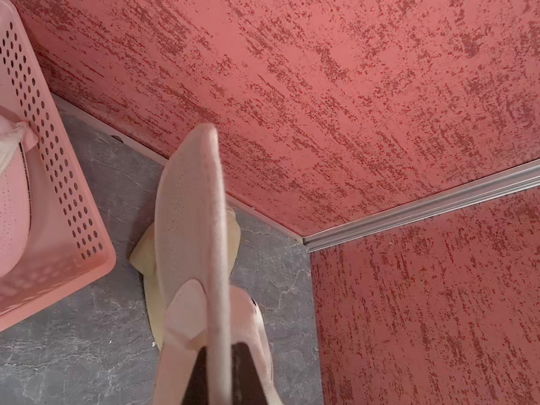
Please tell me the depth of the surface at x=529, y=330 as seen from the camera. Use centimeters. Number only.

59.9

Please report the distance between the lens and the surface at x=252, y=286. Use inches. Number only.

24.9

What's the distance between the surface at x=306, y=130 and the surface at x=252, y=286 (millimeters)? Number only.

313

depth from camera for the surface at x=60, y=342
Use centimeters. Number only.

32.6

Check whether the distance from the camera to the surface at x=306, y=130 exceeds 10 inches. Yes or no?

Yes.

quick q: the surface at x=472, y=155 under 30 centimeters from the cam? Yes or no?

No.

